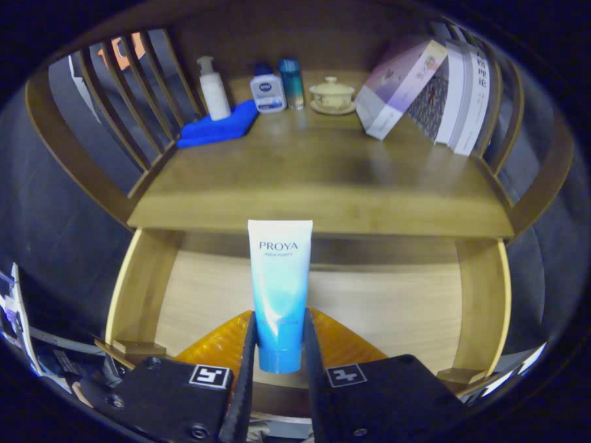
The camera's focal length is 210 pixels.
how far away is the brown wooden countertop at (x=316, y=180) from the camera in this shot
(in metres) 0.231 metres.
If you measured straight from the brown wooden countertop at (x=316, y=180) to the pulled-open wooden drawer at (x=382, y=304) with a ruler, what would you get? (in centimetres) 20.7 centimetres.
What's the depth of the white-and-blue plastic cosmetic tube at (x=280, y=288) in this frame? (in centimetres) 12.1 centimetres.
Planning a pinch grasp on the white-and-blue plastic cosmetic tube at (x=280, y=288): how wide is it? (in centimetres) 3.3 centimetres.
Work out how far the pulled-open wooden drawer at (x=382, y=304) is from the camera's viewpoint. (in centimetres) 24.7 centimetres.
